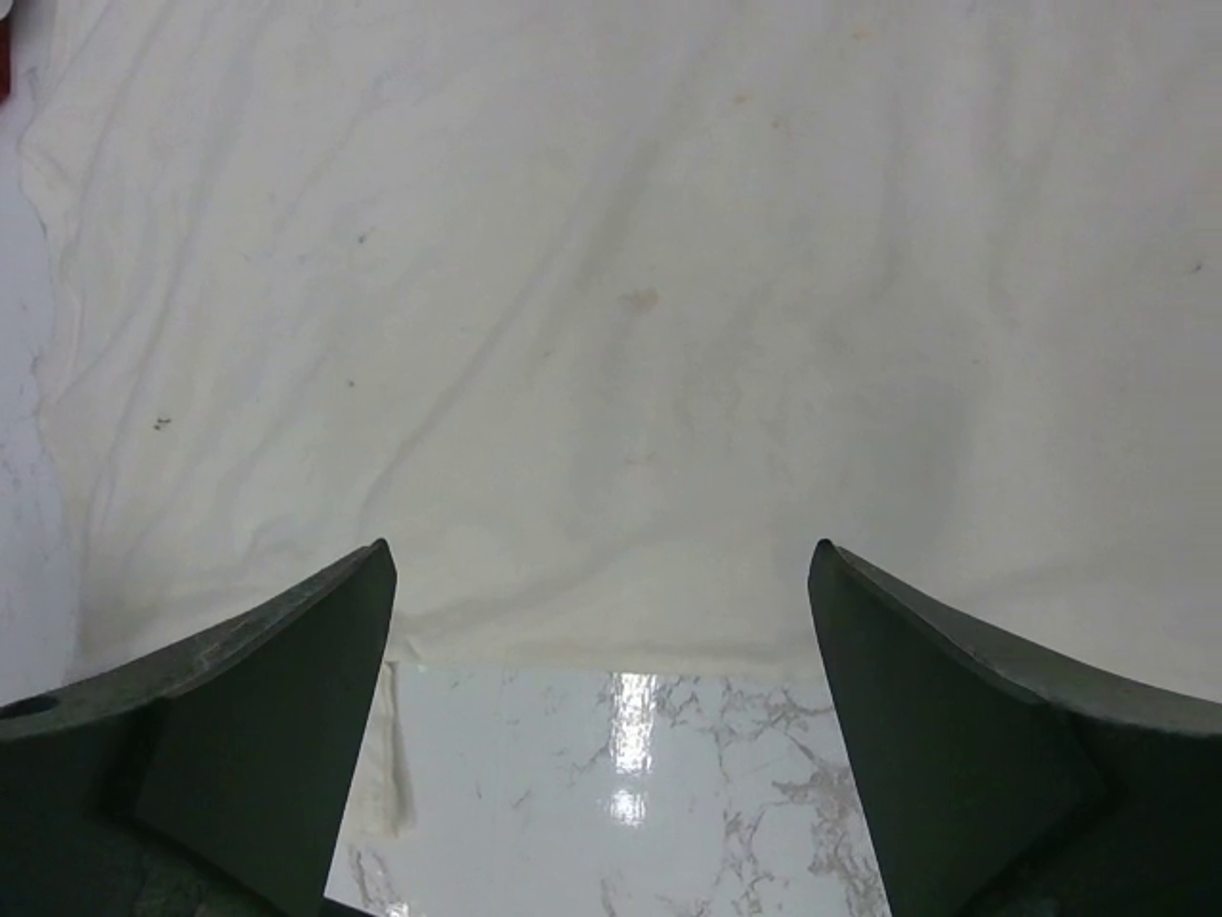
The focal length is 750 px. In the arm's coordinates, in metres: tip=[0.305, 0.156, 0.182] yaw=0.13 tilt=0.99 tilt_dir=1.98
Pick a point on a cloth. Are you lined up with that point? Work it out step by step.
Cloth: pixel (600, 304)
Spot straight below the gripper: (761, 534)
Error right in the picture ≈ -0.068 m
Error up in the picture ≈ 0.102 m
Picture right, in the arm's axes = (cos(yaw), sin(yaw)) = (cos(0.13), sin(0.13)) = (0.992, 0.130)
Picture up, in the arm's axes = (-sin(yaw), cos(yaw)) = (-0.130, 0.992)
Move = error right * picture right + error up * picture up = -0.068 * (0.992, 0.130) + 0.102 * (-0.130, 0.992) = (-0.081, 0.092) m
Goal = tip + move = (0.305, 0.156) + (-0.081, 0.092) = (0.224, 0.248) m
Distance to move = sqrt((-0.081)^2 + 0.092^2) = 0.123 m
Lined up (within 0.02 m)? 0.123 >= 0.02, so no
